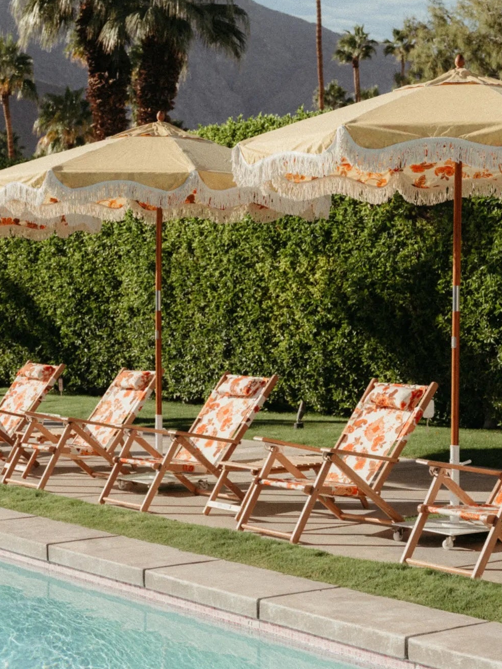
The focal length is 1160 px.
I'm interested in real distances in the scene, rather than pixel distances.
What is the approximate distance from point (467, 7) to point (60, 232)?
3460 cm

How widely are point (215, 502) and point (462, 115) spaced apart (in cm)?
307

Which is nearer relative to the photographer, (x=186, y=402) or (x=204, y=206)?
(x=204, y=206)

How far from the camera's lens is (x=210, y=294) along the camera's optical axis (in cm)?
1484

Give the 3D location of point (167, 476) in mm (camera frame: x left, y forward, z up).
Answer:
(694, 9578, -1178)

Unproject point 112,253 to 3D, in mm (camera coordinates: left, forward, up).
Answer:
(1935, 16191, 1128)

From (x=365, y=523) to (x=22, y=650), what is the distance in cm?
275

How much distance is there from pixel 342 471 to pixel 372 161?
1.84m

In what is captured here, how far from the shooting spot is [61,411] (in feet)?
47.6

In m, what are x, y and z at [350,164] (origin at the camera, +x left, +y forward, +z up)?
(-0.60, 7.05, 1.02)

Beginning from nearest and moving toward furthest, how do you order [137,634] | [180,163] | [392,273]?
[137,634], [180,163], [392,273]

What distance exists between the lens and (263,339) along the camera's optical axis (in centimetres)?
1433

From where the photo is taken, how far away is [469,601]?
5.46 metres

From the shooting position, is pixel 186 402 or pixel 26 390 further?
pixel 186 402

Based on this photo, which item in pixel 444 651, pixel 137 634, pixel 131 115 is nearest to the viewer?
pixel 444 651

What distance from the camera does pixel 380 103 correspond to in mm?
6884

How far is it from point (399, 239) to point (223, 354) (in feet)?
10.6

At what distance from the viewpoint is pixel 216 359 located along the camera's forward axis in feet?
48.9

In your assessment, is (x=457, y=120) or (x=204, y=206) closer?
(x=457, y=120)

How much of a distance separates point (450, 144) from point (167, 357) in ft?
31.7

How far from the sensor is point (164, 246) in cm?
1537

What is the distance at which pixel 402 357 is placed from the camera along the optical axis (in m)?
12.8

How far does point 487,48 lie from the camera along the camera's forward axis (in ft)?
141
